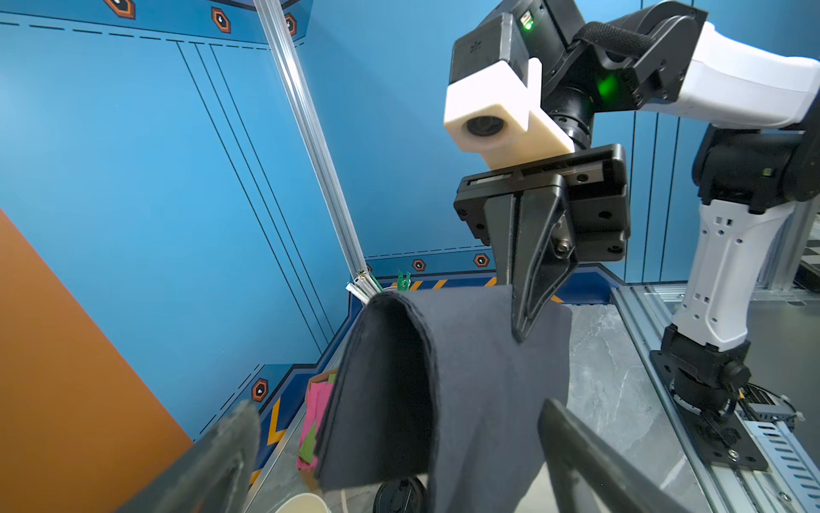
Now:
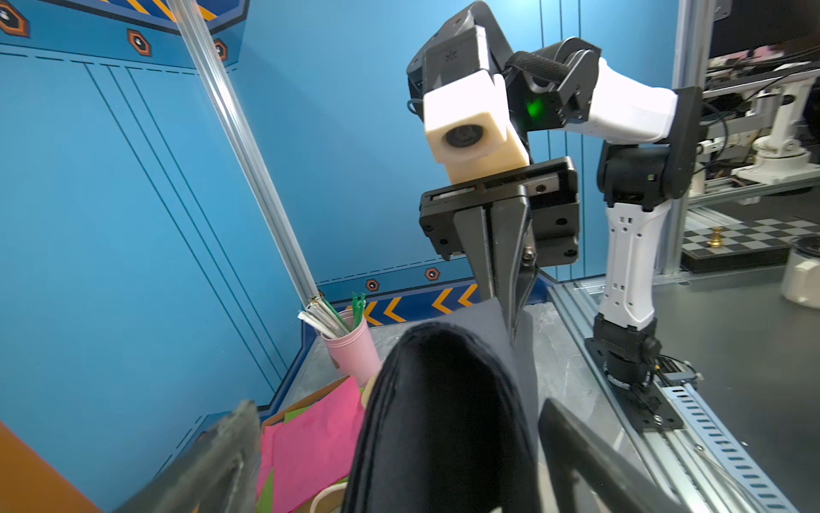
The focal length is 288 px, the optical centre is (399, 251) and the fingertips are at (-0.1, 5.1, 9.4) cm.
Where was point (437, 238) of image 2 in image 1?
[474, 223]
